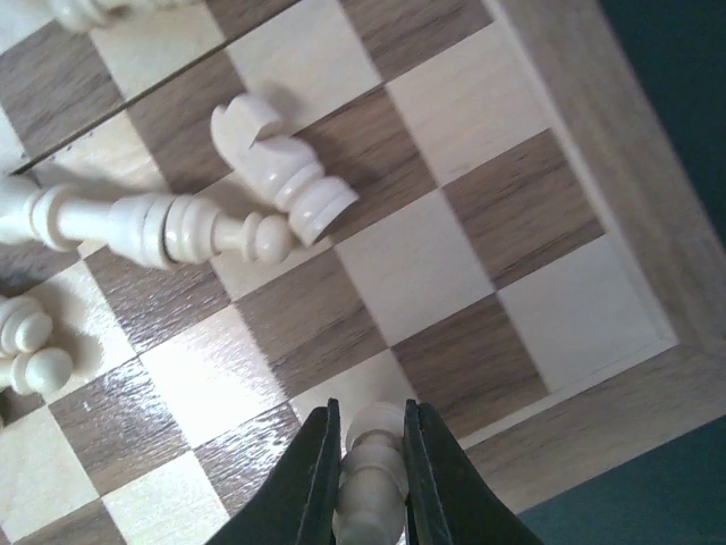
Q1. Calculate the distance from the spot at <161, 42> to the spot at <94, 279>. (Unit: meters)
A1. about 0.06 m

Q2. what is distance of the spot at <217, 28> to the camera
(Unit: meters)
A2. about 0.11 m

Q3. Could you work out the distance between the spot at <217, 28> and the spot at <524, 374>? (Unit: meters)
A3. about 0.12 m

